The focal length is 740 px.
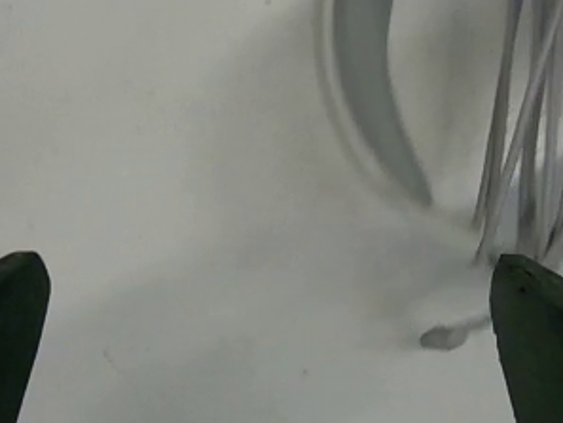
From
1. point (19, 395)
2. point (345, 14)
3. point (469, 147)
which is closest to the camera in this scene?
point (19, 395)

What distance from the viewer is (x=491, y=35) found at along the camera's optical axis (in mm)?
428

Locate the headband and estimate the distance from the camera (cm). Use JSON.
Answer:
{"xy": [361, 38], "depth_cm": 27.2}

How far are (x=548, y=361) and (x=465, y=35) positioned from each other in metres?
0.346

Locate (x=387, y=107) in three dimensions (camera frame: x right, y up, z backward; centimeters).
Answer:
(4.0, 3.9, -27.6)

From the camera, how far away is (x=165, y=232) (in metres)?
0.460

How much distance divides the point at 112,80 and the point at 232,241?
12.6 cm

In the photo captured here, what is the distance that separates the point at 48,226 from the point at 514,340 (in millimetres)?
388

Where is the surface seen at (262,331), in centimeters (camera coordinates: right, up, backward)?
(-1.1, -7.2, -45.2)

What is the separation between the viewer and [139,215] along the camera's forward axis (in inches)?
18.19

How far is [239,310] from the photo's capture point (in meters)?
0.454

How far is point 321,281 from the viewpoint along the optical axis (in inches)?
17.55

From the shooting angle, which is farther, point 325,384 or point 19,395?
point 325,384

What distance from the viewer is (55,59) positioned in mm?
469

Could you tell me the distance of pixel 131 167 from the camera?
0.462 m

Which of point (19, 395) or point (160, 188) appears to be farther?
point (160, 188)

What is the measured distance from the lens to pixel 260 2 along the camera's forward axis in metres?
0.449

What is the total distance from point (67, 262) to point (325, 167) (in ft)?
0.568
